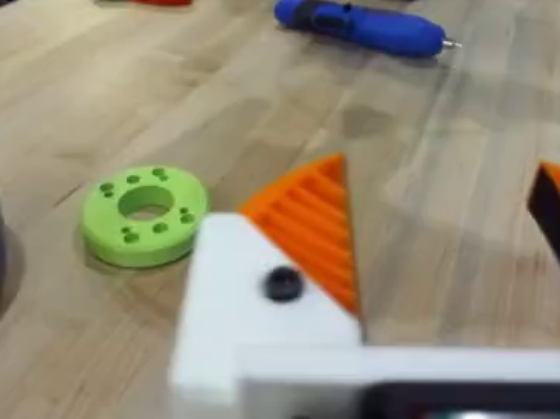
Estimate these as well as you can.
Query: Identify the one closer to the camera: the screwdriver or the green disc.
Result: The green disc.
Query: I need the width of the screwdriver.
Result: About 4.5 cm.
Query: Please tell me how long the screwdriver is.
Result: About 21.3 cm.
